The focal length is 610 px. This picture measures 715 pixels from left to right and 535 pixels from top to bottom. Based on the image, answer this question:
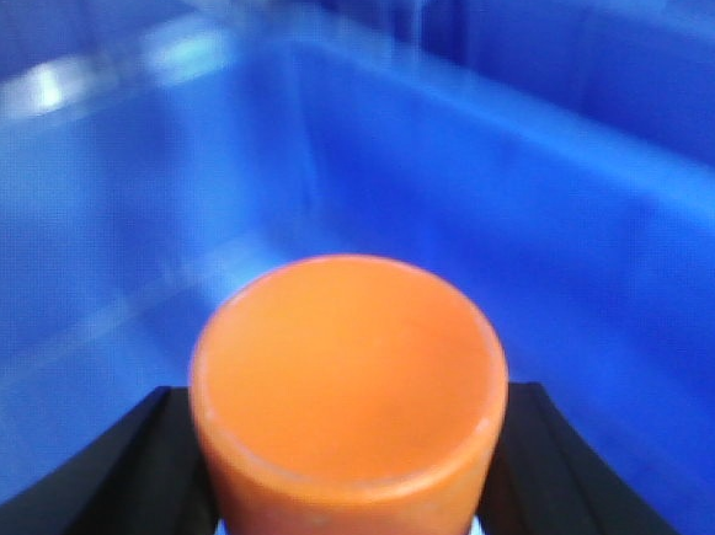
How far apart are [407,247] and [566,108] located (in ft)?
0.513

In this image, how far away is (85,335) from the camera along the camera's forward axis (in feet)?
1.402

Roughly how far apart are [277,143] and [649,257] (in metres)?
0.276

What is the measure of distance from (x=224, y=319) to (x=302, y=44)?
337 mm

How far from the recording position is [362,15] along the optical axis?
0.507 metres

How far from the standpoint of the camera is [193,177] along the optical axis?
1.381ft

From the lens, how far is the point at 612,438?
1.094ft

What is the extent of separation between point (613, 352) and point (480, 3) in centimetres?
27.6

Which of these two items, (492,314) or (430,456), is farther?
(492,314)

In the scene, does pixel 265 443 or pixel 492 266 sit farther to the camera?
pixel 492 266

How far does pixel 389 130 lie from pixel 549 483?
0.986 feet

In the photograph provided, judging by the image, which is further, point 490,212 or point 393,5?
point 393,5

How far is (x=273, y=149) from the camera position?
1.479 feet

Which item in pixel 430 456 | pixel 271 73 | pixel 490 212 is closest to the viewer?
pixel 430 456

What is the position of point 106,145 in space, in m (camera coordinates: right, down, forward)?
(-0.155, -0.075, 0.372)

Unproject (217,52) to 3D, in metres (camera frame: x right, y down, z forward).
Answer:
(-0.093, -0.142, 0.398)

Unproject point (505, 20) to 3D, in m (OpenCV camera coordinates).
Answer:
(0.105, -0.177, 0.438)

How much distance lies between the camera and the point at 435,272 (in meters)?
0.396

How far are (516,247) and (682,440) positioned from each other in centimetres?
11.9

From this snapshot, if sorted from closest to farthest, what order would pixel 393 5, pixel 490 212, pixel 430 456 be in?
1. pixel 430 456
2. pixel 490 212
3. pixel 393 5

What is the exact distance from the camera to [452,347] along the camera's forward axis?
0.304 feet

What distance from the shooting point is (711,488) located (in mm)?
300

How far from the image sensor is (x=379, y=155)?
1.259 ft
